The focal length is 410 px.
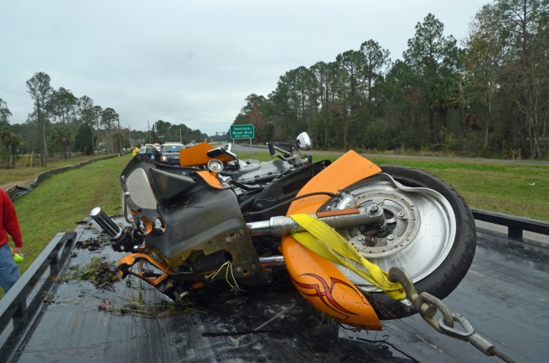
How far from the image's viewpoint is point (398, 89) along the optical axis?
48406 millimetres

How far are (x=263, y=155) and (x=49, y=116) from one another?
182 ft

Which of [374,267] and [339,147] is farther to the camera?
[339,147]

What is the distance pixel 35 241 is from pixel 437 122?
41.9 m

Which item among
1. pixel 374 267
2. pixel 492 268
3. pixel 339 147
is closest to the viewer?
pixel 374 267

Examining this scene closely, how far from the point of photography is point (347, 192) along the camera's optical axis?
2.95 metres

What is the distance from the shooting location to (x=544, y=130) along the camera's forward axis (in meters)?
29.5

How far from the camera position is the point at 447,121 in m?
43.1

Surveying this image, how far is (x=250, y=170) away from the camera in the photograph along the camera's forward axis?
13.5 feet

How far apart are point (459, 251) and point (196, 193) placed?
1.75 m

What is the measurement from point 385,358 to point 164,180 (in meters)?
1.81

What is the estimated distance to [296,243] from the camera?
8.38 feet

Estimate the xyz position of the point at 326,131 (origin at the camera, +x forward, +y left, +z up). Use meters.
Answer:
(52.91, -6.67, 6.45)

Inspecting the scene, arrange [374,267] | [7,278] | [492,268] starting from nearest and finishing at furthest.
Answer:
[374,267] → [492,268] → [7,278]

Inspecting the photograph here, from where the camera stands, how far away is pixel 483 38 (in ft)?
99.0

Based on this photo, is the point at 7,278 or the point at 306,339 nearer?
the point at 306,339

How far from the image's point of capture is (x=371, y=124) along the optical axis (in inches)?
1945

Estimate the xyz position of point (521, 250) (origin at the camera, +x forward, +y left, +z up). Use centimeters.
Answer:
(392, -235, -65)

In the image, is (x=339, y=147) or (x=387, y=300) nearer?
(x=387, y=300)

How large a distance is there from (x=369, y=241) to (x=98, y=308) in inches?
80.9

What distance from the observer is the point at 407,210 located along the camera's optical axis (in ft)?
8.99

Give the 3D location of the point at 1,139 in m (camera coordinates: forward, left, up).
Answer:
(44.94, 29.81, 4.56)

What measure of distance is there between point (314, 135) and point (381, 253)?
55217mm
